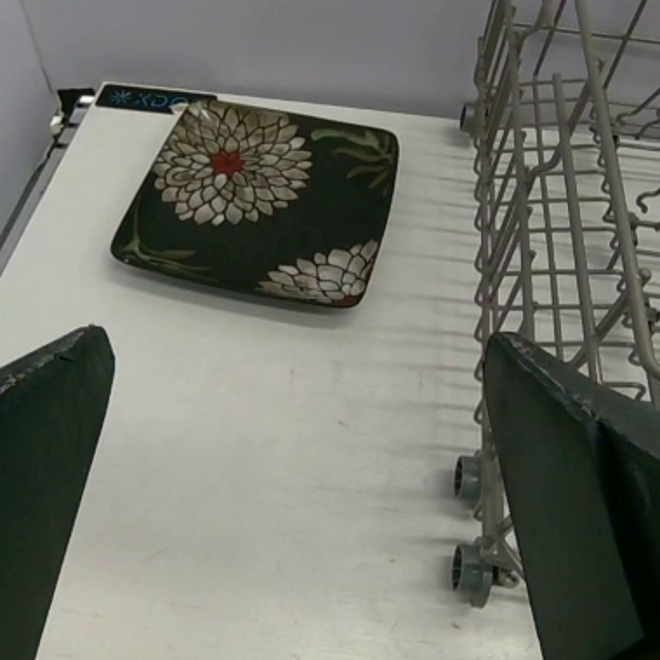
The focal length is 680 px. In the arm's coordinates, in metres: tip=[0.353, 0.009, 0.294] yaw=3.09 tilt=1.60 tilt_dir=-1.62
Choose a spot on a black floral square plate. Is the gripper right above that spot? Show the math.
Black floral square plate: at (264, 202)
Spot straight below the gripper: (279, 643)
Error right in the picture ≈ -0.025 m
Error up in the picture ≈ 0.315 m
Picture right, in the arm's axes = (cos(yaw), sin(yaw)) = (cos(3.09), sin(3.09)) = (-0.999, 0.052)
Picture up, in the arm's axes = (-sin(yaw), cos(yaw)) = (-0.052, -0.999)
Move = error right × picture right + error up × picture up = -0.025 × (-0.999, 0.052) + 0.315 × (-0.052, -0.999) = (0.009, -0.316) m
Target = tip + move = (0.353, 0.009) + (0.009, -0.316) = (0.362, -0.307) m
Distance to move = √(0.009² + (-0.316)²) = 0.316 m
Lined up (within 0.02 m)? 0.316 ≥ 0.02, so no
